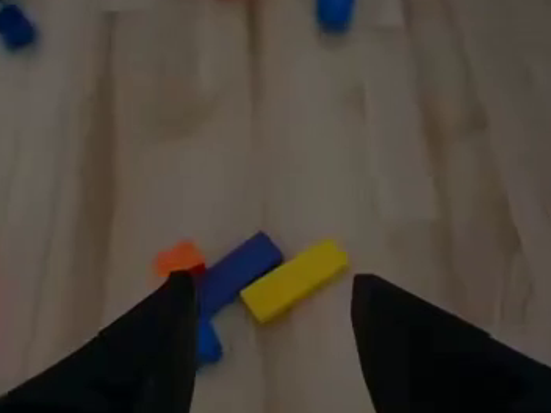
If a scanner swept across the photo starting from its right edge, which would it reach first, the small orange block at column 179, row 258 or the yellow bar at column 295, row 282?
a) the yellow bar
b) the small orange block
a)
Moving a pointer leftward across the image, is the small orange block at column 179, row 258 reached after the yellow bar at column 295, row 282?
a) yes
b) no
a)
